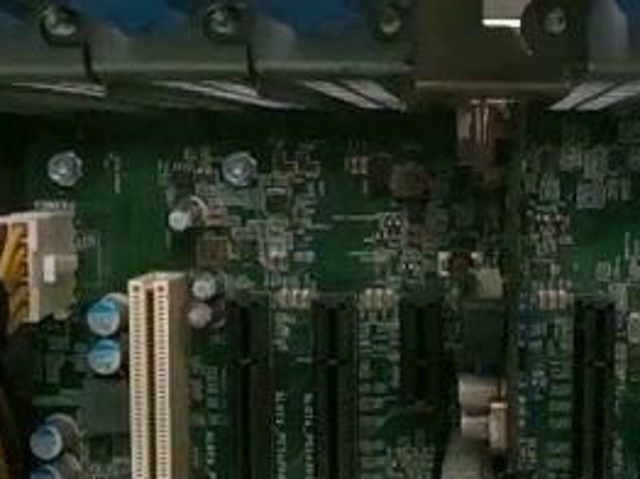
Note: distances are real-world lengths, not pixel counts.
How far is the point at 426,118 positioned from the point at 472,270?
0.122 feet

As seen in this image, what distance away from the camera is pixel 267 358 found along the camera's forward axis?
0.232m

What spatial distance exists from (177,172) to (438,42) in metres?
0.126

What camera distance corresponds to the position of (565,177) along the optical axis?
0.220 meters

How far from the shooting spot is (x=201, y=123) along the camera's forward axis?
233mm

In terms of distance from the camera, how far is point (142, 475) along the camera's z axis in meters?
0.229

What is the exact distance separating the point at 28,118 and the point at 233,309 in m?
0.066

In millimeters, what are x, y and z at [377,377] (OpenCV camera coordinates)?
(14, 33, 231)

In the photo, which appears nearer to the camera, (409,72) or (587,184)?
(409,72)

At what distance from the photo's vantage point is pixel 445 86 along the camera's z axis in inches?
4.81

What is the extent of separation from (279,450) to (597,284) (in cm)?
8.5

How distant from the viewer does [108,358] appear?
234 mm

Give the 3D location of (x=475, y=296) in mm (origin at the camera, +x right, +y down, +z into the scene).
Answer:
(36, 13, 221)

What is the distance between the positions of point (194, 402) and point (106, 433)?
0.023 metres

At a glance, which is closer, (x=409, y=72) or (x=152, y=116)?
(x=409, y=72)

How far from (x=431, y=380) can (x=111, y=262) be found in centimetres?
8.1

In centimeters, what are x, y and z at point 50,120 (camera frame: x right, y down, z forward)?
(-6.2, -2.8, 23.8)

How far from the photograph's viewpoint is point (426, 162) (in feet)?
0.739

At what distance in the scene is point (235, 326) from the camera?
22.9cm

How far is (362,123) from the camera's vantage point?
0.227 metres
